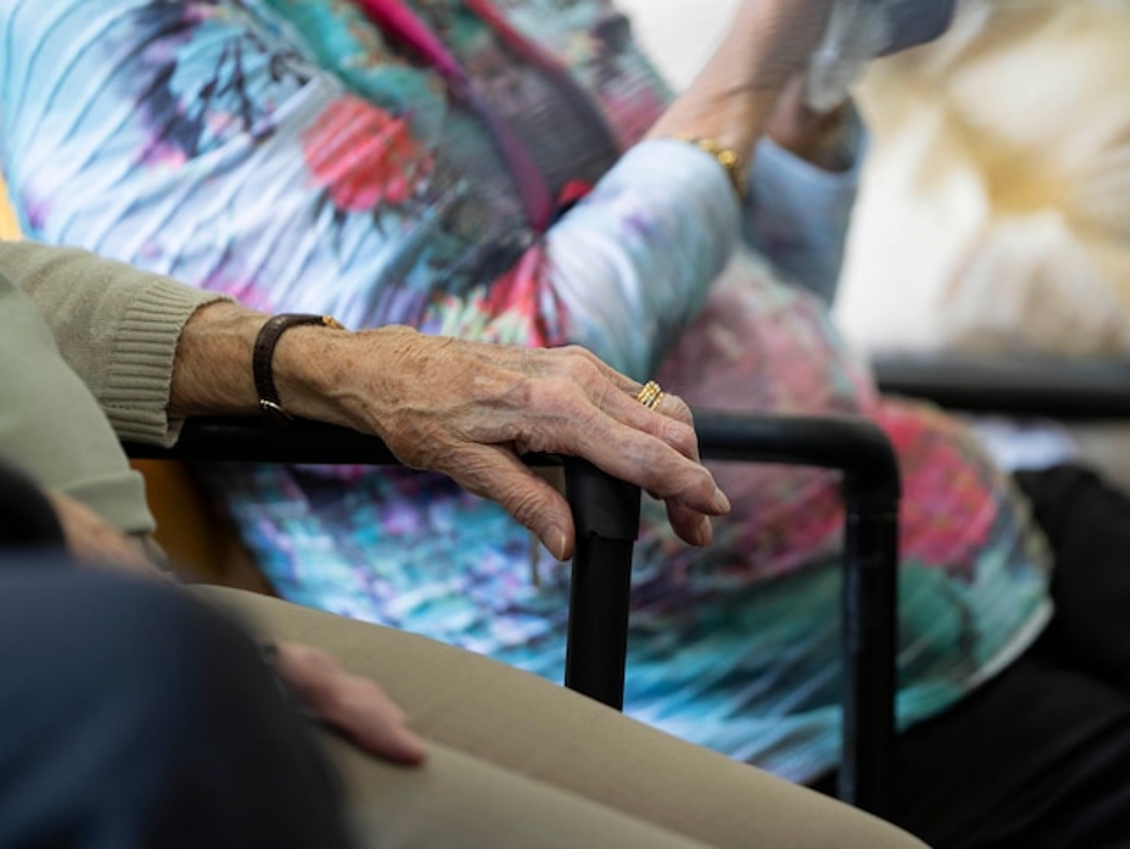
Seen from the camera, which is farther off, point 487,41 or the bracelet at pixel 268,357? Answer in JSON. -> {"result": "point 487,41"}
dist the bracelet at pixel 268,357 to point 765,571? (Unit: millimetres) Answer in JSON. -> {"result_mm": 408}
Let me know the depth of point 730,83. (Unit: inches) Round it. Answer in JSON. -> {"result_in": 54}
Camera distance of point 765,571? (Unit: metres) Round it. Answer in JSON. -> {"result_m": 1.34}
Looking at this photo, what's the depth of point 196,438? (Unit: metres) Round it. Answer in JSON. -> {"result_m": 1.06}
